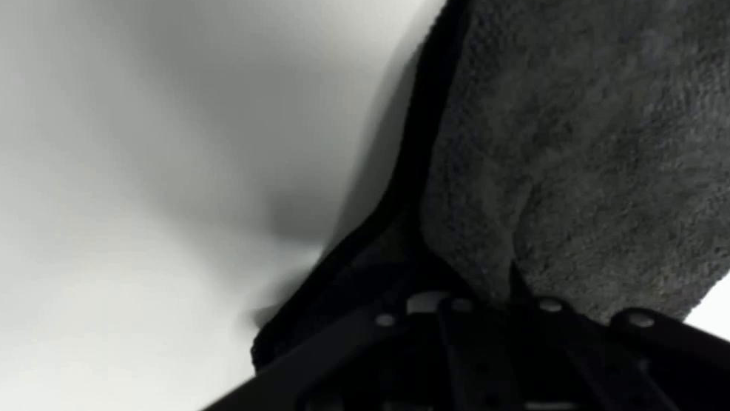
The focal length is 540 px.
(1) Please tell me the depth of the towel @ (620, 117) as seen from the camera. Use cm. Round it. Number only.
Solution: 15
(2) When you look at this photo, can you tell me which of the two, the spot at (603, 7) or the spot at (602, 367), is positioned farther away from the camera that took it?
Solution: spot at (603, 7)
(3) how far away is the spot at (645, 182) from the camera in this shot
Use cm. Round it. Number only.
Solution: 16
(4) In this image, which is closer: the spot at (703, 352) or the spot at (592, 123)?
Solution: spot at (703, 352)
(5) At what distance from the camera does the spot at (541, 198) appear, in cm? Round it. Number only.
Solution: 16
